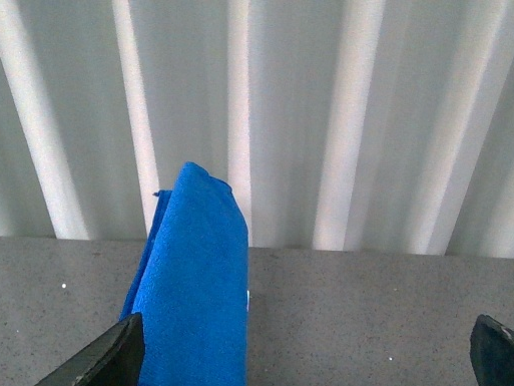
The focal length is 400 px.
<question>what's the forward distance to the towel located at (188, 291) from the fingertips along the gripper's axis
Give it in cm. Return JSON.</question>
<answer>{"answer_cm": 18.3}</answer>
<question>The towel located at (188, 291) is on the left or the right of the end effector? Return JSON.</question>
<answer>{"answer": "left"}</answer>
